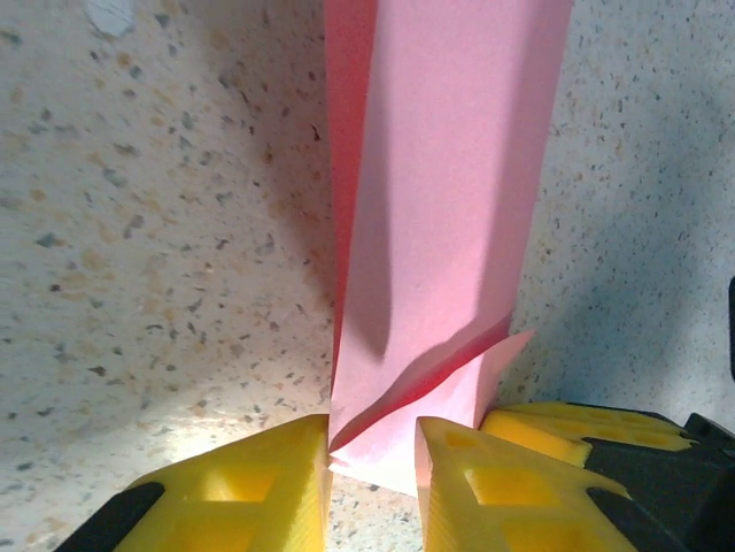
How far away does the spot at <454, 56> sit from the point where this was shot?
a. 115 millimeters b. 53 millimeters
a

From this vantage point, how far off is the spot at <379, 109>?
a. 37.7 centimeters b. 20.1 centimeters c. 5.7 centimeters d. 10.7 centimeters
d

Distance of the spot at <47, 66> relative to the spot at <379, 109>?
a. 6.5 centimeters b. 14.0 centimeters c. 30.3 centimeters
a

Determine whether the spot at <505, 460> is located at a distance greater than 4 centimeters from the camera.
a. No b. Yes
b

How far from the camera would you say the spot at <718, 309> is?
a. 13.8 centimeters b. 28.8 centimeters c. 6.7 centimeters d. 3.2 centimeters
b

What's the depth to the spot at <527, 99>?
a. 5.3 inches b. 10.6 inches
a

